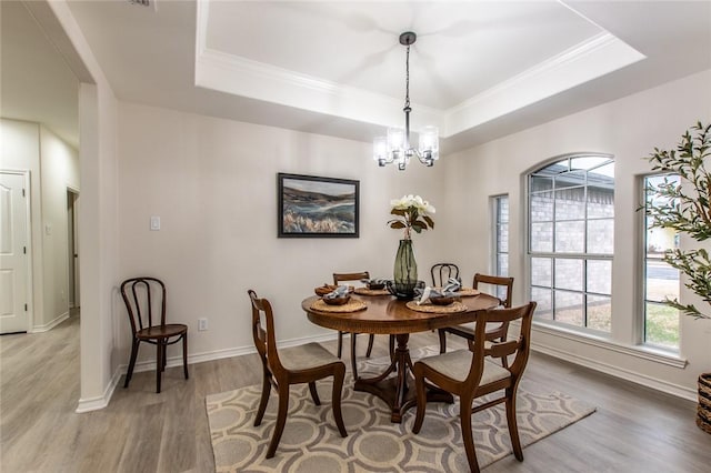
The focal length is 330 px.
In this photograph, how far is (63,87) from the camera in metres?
3.15

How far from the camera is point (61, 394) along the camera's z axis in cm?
255

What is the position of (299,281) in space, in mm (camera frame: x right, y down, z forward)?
(-652, 523, 3816)

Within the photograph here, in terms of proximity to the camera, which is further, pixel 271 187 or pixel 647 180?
pixel 271 187

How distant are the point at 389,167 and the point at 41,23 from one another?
342cm

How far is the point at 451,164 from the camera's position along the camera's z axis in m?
4.75

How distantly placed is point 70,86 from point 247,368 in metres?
3.18

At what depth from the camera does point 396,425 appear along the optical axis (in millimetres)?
2123

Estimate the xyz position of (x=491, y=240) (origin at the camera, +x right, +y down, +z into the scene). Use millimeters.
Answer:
(1758, 50, 4242)

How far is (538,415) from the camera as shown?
223cm

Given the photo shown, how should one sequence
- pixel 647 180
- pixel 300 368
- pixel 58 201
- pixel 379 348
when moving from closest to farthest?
1. pixel 300 368
2. pixel 647 180
3. pixel 379 348
4. pixel 58 201

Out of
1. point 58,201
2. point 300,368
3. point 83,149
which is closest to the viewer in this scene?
point 300,368

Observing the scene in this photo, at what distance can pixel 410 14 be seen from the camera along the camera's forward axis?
2.30 meters

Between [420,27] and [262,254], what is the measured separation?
2.59 meters

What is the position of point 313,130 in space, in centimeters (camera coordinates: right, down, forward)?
(-48, -123, 379)

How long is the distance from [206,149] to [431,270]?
3.25 meters

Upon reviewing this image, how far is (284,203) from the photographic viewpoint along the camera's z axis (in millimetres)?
3689

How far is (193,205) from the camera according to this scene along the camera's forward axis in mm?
3285

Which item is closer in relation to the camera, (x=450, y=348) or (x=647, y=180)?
(x=647, y=180)

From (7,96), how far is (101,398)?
10.6 ft

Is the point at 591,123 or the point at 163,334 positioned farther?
the point at 591,123

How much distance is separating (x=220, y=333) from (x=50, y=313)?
2.75m

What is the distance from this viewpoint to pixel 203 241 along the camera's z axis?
3.33m
